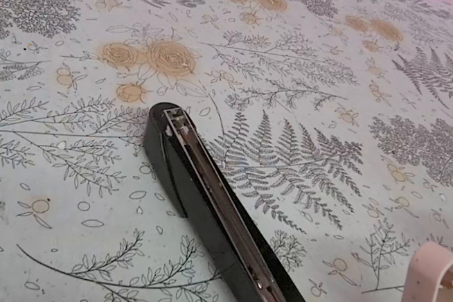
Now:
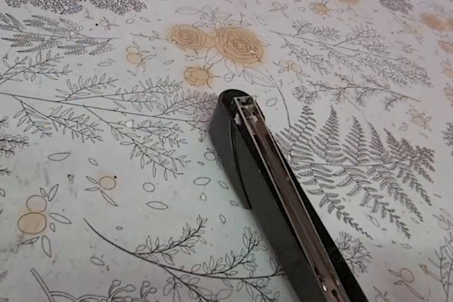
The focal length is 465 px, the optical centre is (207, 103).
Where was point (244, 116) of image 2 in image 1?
[175, 128]
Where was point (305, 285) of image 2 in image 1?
[241, 285]
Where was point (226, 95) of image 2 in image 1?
[157, 109]
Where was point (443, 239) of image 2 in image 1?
[373, 226]
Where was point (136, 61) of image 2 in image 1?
[66, 82]
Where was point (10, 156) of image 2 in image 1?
out of view
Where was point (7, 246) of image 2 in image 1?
out of view
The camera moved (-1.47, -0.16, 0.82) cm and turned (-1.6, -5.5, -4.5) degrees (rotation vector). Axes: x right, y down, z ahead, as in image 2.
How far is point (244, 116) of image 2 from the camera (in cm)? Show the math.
Match in image 1: (175, 128)
Lens distortion: small
Without the rotation = (175, 128) rotated by (1.6, 5.5, 4.5) degrees = (218, 114)
Shift in x = 218 − 244 = -26 px
Pixels from centre = 218 − 207 = 11 px
Depth = (focal length × move right − pixels from centre × move ahead) / shift = (465 × (-1.47) − 11 × 0.82) / (-26) = (-683.55 − 9.02) / (-26) = -692.57 / (-26) = 26.6 cm
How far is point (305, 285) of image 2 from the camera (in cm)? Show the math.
Match in image 1: (241, 285)
Lens distortion: small, but non-square pixels can throw off triangulation
Depth by eye ≈ 22.4 cm
